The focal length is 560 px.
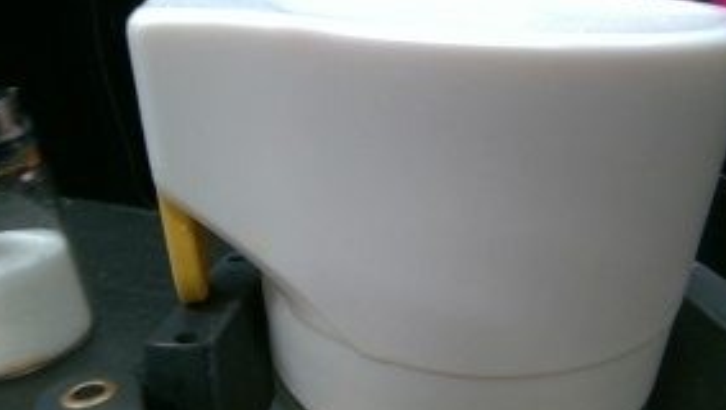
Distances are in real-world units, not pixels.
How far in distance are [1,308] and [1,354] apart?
22mm

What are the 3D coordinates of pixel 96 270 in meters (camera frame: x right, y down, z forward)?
(-0.144, 0.036, 0.312)

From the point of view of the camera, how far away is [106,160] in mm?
1408

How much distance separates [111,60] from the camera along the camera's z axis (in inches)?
50.51

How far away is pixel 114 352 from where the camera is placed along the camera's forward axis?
0.795ft

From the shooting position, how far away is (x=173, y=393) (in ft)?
0.229

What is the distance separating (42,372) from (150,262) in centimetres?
8.8

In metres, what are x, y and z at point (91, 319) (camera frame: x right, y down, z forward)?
(-0.120, 0.051, 0.254)

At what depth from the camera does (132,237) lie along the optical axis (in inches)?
13.63

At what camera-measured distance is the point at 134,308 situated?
0.896 feet

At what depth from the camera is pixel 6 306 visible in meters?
0.223

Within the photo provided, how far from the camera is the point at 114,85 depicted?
1.300 meters

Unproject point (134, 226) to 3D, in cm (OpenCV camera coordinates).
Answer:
(-14.1, 1.4, 35.8)

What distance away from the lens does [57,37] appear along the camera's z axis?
4.250 ft
